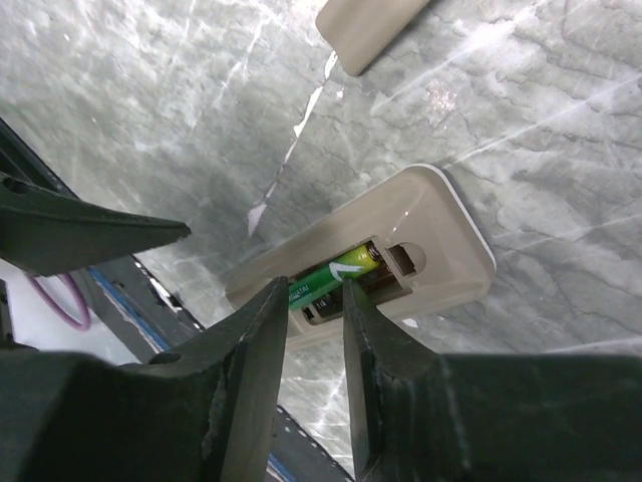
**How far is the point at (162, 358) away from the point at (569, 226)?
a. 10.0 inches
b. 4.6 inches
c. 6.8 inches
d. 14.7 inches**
b. 4.6 inches

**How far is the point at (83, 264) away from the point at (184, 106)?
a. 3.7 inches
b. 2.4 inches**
a. 3.7 inches

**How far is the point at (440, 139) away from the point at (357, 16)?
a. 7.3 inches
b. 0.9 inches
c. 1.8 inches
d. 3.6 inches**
c. 1.8 inches

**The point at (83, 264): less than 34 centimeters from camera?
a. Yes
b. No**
a. Yes

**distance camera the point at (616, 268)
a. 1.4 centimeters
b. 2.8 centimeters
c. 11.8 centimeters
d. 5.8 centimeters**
c. 11.8 centimeters

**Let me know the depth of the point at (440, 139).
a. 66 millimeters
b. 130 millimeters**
b. 130 millimeters

